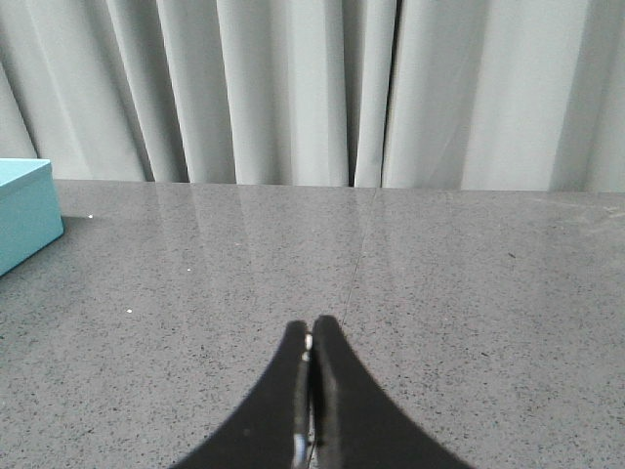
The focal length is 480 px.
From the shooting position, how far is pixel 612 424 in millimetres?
333

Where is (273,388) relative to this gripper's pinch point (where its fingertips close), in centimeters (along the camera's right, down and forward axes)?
(-0.9, -0.4, -3.5)

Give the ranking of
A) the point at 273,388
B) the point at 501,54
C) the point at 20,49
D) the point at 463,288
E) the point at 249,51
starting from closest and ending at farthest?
the point at 273,388 < the point at 463,288 < the point at 501,54 < the point at 249,51 < the point at 20,49

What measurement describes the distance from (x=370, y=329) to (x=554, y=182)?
409 millimetres

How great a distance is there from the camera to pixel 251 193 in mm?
748

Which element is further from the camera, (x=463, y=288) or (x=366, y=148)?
(x=366, y=148)

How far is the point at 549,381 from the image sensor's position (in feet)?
1.22

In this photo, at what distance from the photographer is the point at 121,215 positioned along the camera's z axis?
702mm

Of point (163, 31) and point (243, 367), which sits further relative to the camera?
point (163, 31)

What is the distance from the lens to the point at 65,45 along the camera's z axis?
73.2 cm

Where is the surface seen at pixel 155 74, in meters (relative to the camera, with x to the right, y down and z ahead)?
(-0.243, -0.235, 0.765)

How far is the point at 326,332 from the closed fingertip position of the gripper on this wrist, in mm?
16

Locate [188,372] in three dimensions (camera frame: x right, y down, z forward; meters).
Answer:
(-0.101, 0.125, 0.405)

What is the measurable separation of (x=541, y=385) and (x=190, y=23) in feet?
2.12

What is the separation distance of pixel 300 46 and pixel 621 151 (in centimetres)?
46.2

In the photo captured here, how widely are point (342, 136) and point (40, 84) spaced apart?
50.4 centimetres

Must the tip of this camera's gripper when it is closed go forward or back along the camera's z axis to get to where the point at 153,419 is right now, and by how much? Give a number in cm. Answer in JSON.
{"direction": "forward", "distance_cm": 24.7}

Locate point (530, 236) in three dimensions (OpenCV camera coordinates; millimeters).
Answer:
(262, 16, 573)

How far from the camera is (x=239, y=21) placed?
0.68 metres

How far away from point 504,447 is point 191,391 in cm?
23.3

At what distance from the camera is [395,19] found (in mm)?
634

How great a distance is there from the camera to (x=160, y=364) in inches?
16.37

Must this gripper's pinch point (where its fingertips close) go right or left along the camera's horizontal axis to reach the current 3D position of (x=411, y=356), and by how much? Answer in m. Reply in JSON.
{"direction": "right", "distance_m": 0.083}

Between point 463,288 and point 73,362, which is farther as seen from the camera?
point 463,288

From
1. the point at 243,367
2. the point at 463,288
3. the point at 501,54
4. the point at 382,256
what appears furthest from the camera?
the point at 501,54

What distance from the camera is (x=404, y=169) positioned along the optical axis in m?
0.71

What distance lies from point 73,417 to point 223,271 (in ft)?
0.71
